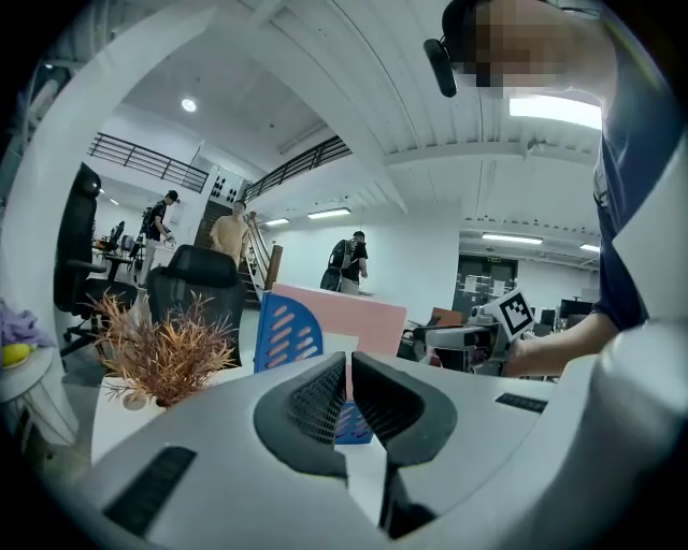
Of the surface at <240, 144> and the surface at <333, 230>, the shallower in depth is the surface at <333, 230>.
Looking through the camera, the surface at <200, 234> is about 188 cm away.
The surface at <367, 208> and the surface at <232, 269> sit about 318 cm from each other.
In this image, the depth of the surface at <367, 208> is roughly 340 cm.
Taking depth into account, the surface at <333, 230> and the surface at <495, 293> are 487 cm apart.
distance from the surface at <240, 144> to the surface at <200, 234> is roughly 557 cm
The range from the camera to the surface at <401, 273> is 277 cm.
The distance from the camera to the surface at <232, 269> is 76 cm.
